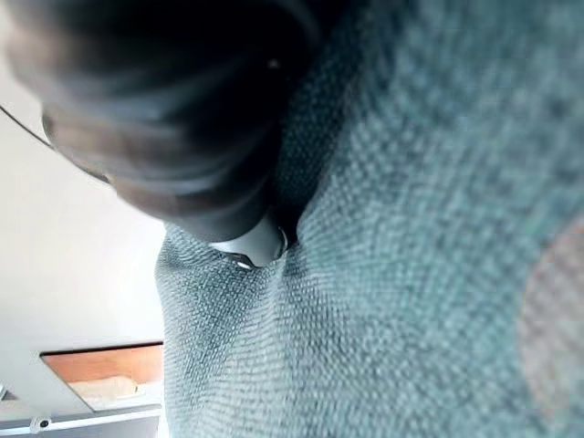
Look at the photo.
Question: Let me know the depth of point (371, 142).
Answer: roughly 65 millimetres

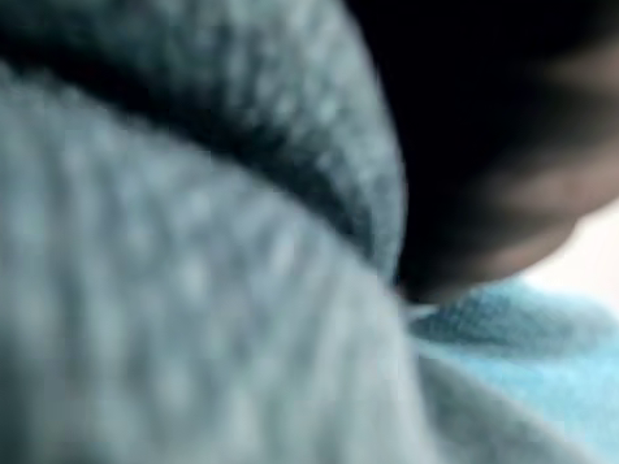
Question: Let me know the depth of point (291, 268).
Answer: roughly 37 millimetres

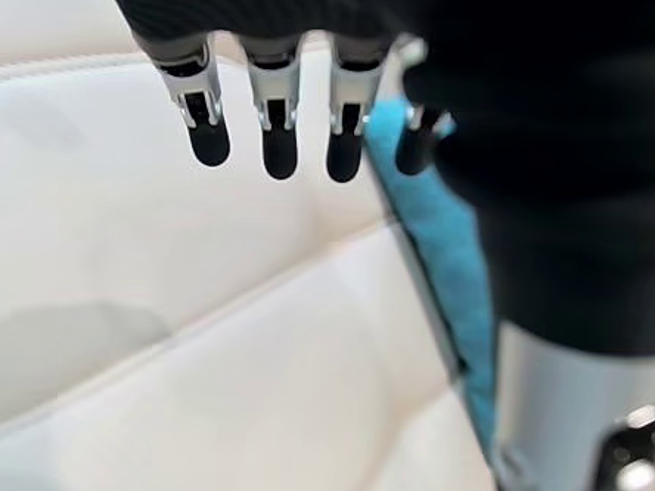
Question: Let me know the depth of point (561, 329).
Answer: roughly 72 millimetres

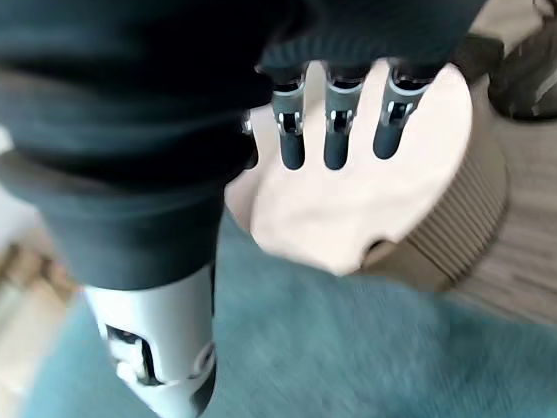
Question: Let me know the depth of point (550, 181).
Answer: roughly 645 millimetres

